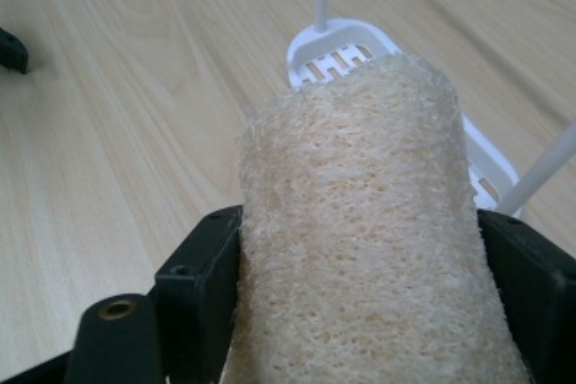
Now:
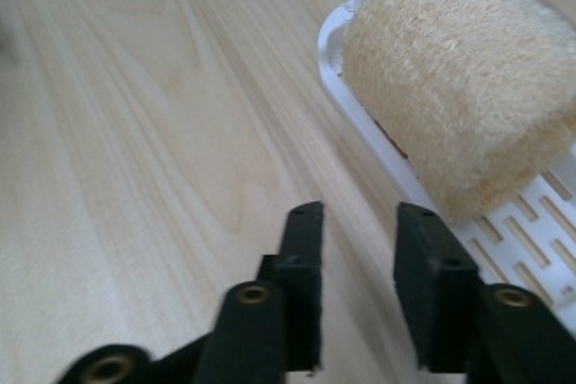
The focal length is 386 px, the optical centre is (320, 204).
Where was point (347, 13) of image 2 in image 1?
[309, 35]
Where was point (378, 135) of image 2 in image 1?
hidden
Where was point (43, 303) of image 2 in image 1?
[88, 245]
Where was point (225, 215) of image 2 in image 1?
[219, 182]
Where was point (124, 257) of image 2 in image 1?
[146, 212]
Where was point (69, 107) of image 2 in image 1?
[99, 107]
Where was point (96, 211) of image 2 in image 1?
[123, 181]
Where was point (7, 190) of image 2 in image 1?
[56, 168]
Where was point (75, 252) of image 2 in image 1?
[109, 210]
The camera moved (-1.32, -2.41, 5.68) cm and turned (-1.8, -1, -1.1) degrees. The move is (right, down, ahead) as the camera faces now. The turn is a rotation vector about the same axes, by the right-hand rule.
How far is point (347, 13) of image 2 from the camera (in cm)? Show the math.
Match in image 1: (309, 35)
Lens distortion: small
With the camera's turn undone = (309, 35) rotated by (1.8, 1, 1.1) degrees = (319, 20)
Parallax in x = 319 - 347 = -28 px
Pixels from centre = 319 - 320 = -1 px
Depth = (focal length * move right - pixels from centre * move ahead) / parallax = (386 * (-1.32) - (-1) * 5.68) / (-28) = (-509.52 - (-5.68)) / (-28) = -503.84 / (-28) = 18.0 cm
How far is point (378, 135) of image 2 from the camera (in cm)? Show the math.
Match in image 1: hidden, so can't triangulate
Depth: about 16.3 cm
